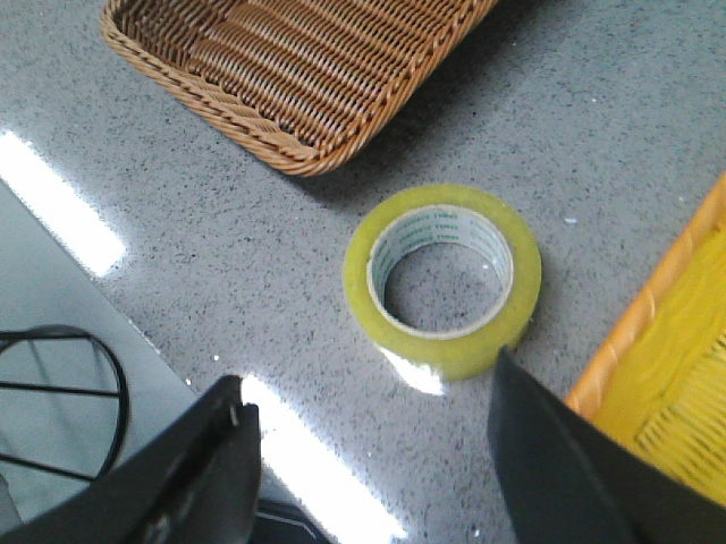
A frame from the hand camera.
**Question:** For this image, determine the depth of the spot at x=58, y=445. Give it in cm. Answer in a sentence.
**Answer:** The spot at x=58, y=445 appears at a camera distance of 132.9 cm.

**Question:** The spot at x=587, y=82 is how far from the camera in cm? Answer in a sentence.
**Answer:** Along the camera's viewing axis, the spot at x=587, y=82 is 40.0 cm out.

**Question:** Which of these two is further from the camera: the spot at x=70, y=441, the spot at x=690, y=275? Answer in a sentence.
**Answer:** Between the spot at x=70, y=441 and the spot at x=690, y=275, the more distant from the lens is the spot at x=70, y=441.

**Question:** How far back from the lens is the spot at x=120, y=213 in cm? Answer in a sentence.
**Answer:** Judging by eye, the spot at x=120, y=213 is 42.9 cm from the camera.

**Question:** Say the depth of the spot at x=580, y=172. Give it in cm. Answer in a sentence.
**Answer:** In this image, the depth of the spot at x=580, y=172 is roughly 37.5 cm.

